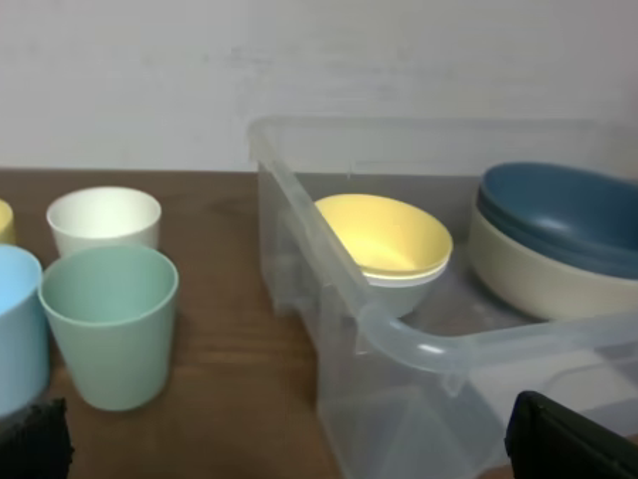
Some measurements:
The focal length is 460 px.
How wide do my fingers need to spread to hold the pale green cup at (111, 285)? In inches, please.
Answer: 2.6 inches.
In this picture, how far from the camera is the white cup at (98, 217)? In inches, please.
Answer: 14.1 inches.
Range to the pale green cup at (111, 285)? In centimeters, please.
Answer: 30.5 centimeters.
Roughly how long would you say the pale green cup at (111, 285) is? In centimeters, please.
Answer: 10.1 centimeters.
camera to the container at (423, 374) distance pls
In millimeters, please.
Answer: 179 millimeters.
